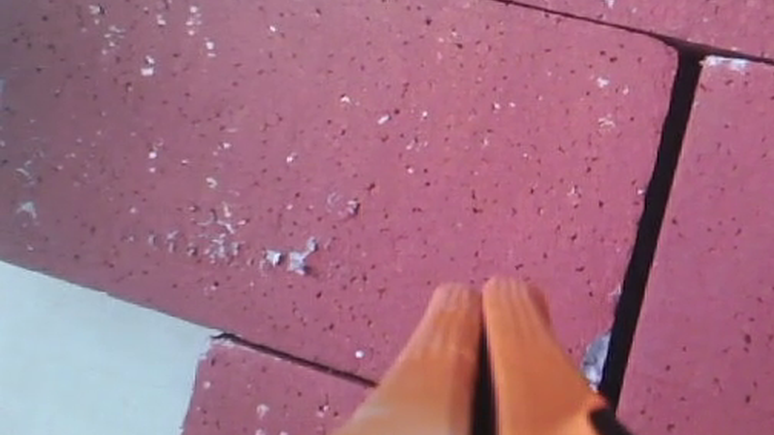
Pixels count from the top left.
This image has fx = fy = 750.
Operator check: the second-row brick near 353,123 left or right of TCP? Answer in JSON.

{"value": "left"}

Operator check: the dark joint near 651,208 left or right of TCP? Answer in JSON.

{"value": "right"}

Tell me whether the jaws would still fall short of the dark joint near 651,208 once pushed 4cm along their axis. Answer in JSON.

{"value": true}

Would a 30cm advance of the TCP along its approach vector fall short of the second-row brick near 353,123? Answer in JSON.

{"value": false}

